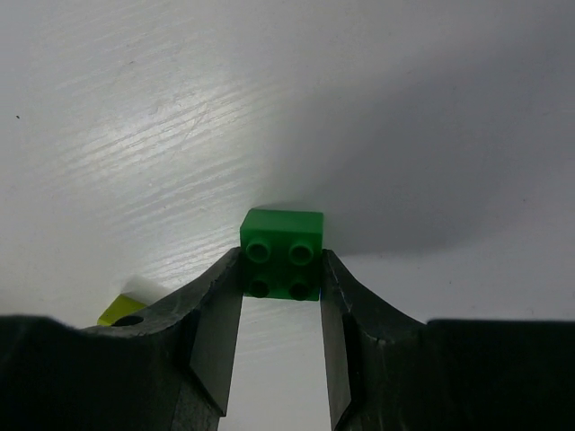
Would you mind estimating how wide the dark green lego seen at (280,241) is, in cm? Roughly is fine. About 3 centimetres.
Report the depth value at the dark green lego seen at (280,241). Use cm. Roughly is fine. About 13 centimetres.
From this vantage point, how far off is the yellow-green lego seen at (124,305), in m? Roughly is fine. About 0.17 metres.
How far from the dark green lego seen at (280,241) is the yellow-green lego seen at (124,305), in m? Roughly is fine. About 0.09 metres.
